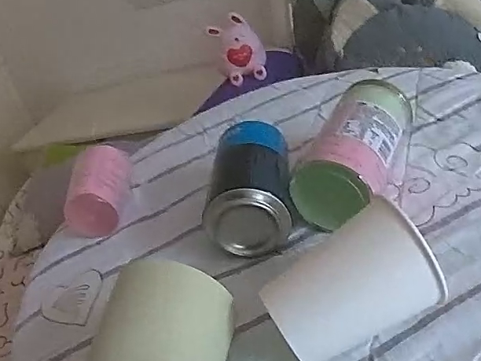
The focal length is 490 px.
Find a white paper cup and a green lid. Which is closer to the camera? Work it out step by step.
White paper cup: pixel (373, 273), depth ≈ 25.1 cm
Green lid: pixel (325, 191), depth ≈ 34.9 cm
Depths: 25.1 < 34.9
Closer: white paper cup
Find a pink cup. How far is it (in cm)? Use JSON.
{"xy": [98, 188], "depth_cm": 42.7}
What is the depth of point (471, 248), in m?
0.32
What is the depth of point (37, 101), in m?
1.96
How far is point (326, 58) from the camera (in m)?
1.09
